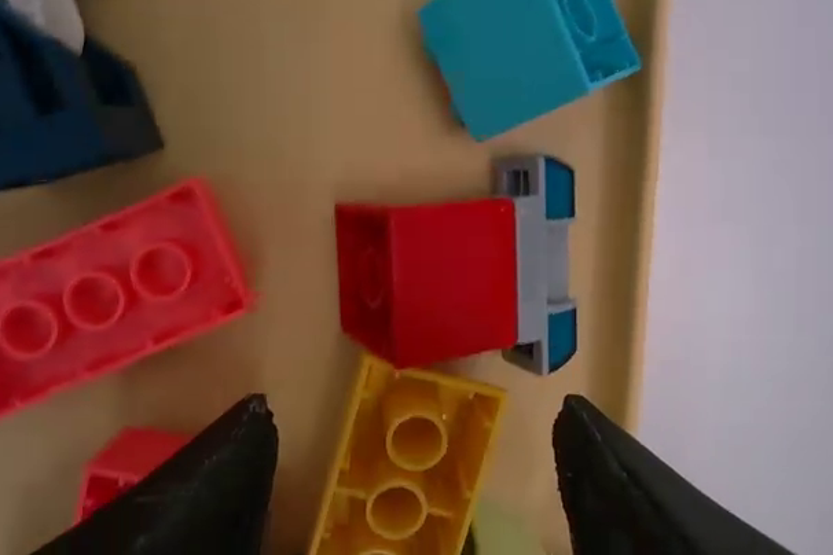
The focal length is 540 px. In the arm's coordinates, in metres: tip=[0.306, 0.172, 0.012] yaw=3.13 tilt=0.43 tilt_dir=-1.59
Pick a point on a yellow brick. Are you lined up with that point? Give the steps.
Yellow brick: pixel (415, 438)
Where the gripper would land: (412, 388)
Error right in the image ≈ 0.001 m
Error up in the image ≈ -0.012 m
Image right, in the arm's axes = (cos(yaw), sin(yaw)) = (cos(3.13), sin(3.13)) = (-1.000, 0.012)
Image up, in the arm's axes = (-sin(yaw), cos(yaw)) = (-0.012, -1.000)
Move = error right * image right + error up * image up = 0.001 * (-1.000, 0.012) + (-0.012) * (-0.012, -1.000) = (-0.001, 0.012) m
Target = tip + move = (0.306, 0.172) + (-0.001, 0.012) = (0.305, 0.184) m
Length of the move = sqrt((-0.001)^2 + 0.012^2) = 0.012 m
Lined up (within 0.02 m)? 0.012 < 0.02, so yes
